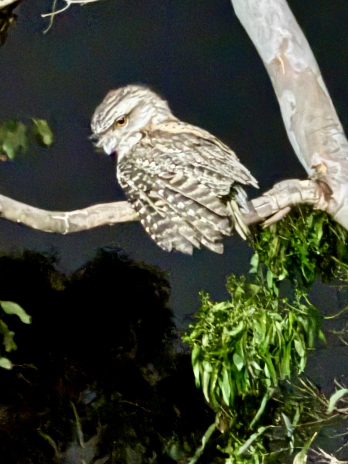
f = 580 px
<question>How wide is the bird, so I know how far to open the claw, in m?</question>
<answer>0.202 meters.</answer>
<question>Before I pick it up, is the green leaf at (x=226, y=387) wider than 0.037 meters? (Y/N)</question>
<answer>N.</answer>
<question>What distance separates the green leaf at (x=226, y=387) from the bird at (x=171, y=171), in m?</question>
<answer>0.421 meters.</answer>
